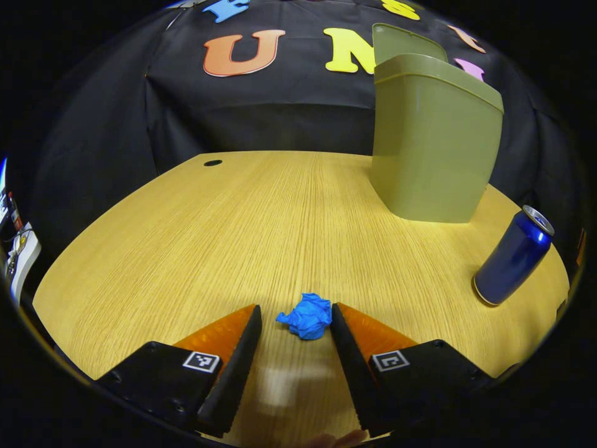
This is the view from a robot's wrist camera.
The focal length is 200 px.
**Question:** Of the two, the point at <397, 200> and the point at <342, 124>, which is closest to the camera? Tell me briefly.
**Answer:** I'd say the point at <397, 200>.

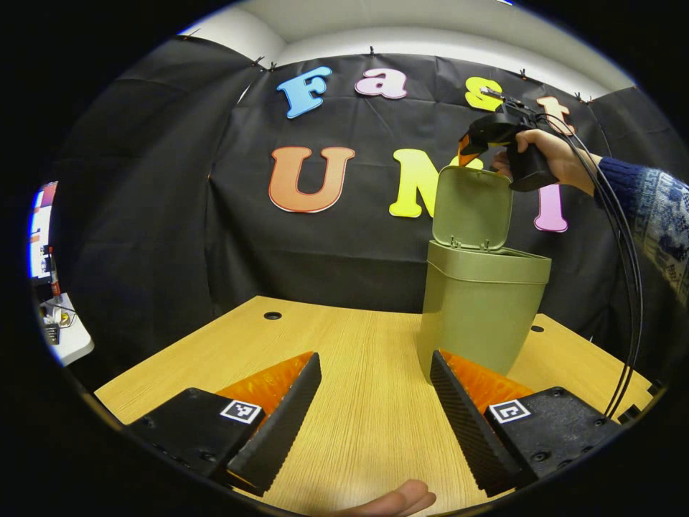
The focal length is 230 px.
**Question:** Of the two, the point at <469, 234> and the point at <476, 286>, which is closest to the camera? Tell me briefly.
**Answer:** I'd say the point at <476, 286>.

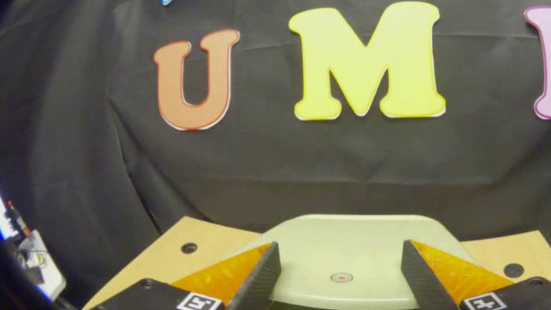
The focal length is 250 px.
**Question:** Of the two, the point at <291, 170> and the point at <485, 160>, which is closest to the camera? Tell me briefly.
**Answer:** I'd say the point at <485, 160>.

